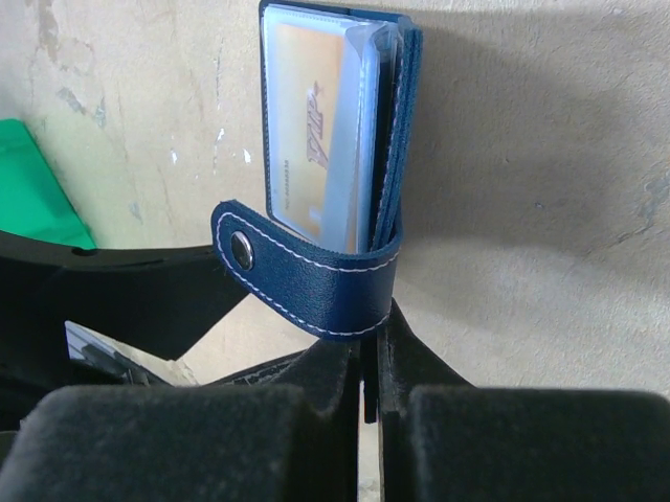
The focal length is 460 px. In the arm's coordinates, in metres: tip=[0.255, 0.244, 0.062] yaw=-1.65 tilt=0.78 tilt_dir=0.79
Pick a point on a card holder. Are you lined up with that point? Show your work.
Card holder: pixel (328, 288)
Where the gripper would land if lowered straight down: (447, 254)
Gap right in the image ≈ 0.024 m, ignoring height (the point only appears left of the landing spot because of the viewpoint)
Gap up in the image ≈ 0.032 m, ignoring height (the point only appears below the landing spot because of the viewpoint)
Image right, in the arm's axes = (cos(yaw), sin(yaw)) = (cos(-1.65), sin(-1.65)) = (-0.079, -0.997)
Image up, in the arm's axes = (-sin(yaw), cos(yaw)) = (0.997, -0.079)
Move = gap right × image right + gap up × image up = 0.024 × (-0.079, -0.997) + 0.032 × (0.997, -0.079) = (0.030, -0.026) m
New position = tip + move = (0.255, 0.244) + (0.030, -0.026) = (0.285, 0.218) m
Distance to move = √(0.030² + (-0.026)²) = 0.040 m
Lined up (within 0.02 m)? 0.040 ≥ 0.02, so no
